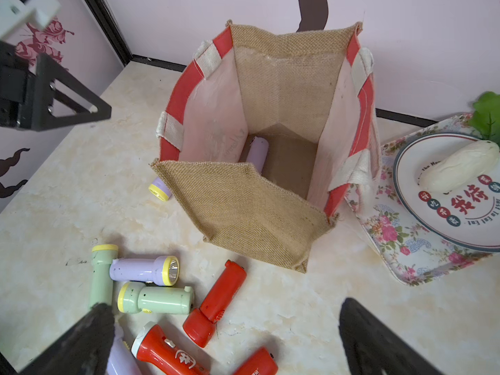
Which way should the camera pan to bring the lilac flashlight at pixel (159, 270) to the centre of the view, left or right?
a: right
b: left
b
Pushing the lilac flashlight at pixel (159, 270) from its left side in the image, would it travel toward the edge or the middle of the photo?
a: the middle
b: the edge
a
